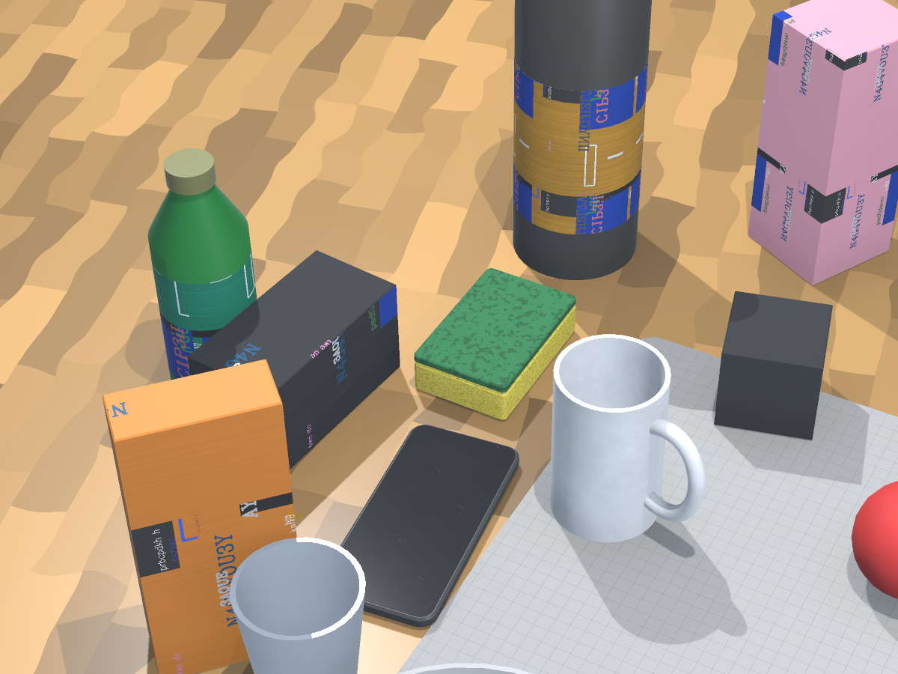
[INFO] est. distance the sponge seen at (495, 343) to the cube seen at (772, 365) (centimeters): 17.9
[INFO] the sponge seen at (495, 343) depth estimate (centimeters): 114.8
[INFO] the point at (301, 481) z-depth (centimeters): 110.0
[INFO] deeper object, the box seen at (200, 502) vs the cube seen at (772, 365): cube
